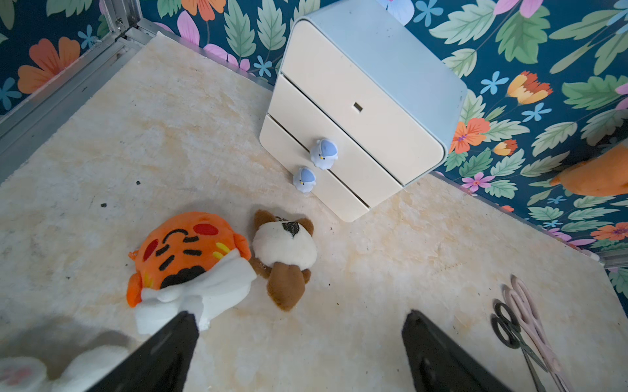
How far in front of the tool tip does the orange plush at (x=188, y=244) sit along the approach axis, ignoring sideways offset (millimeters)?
85 mm.
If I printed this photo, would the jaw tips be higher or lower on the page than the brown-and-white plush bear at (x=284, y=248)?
Lower.
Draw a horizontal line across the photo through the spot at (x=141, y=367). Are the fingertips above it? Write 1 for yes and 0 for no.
1.
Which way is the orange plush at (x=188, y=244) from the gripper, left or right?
Left.
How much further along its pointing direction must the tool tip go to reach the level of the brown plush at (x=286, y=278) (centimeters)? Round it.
10 cm.
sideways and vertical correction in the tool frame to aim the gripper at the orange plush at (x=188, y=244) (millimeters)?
Left 97 mm, then down 27 mm.
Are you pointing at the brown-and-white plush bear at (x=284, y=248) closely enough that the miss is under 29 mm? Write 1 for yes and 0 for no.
0
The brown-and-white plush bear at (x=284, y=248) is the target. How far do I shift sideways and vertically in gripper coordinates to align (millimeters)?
Left 21 mm, then down 63 mm.
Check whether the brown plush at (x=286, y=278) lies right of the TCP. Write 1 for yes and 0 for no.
0
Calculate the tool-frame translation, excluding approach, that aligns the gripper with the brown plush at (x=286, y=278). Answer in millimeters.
Left 18 mm, then down 80 mm.
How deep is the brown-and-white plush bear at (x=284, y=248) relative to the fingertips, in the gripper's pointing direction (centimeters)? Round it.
12 cm.
